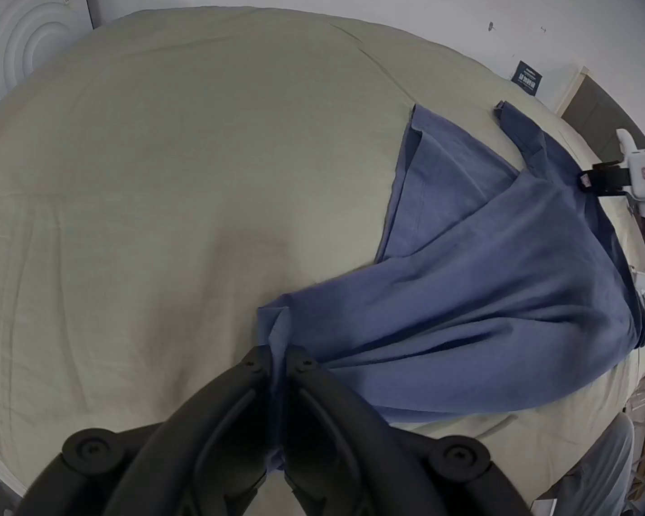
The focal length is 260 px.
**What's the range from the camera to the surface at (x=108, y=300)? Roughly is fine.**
Roughly 4 in.

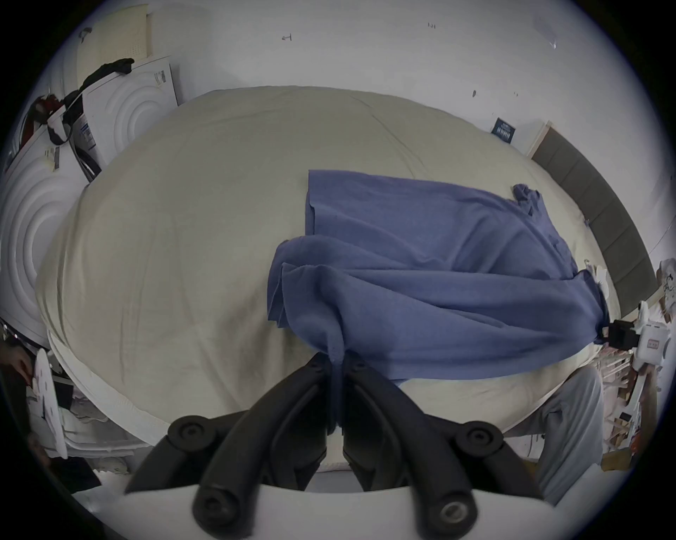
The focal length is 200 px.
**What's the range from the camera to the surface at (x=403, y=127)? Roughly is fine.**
Roughly 15 in.

